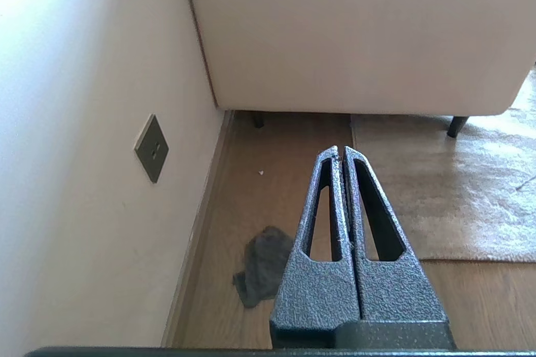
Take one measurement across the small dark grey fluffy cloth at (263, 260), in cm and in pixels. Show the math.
True size: about 20.9 cm
Opposite edges: (246, 307), (275, 227)
Size in pixels = sqrt((275 - 246)^2 + (307 - 227)^2) = 85 px
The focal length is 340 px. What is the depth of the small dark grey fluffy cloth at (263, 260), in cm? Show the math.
Distance = focal length * true size / size in pixels = 340 * 20.9 / 85 = 83.6 cm
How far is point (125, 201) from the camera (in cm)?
48.4
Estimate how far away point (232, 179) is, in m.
0.973
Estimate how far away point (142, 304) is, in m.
0.550
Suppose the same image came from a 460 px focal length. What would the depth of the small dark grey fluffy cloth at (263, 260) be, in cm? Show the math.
Distance = focal length * true size / size in pixels = 460 * 20.9 / 85 = 113.1 cm
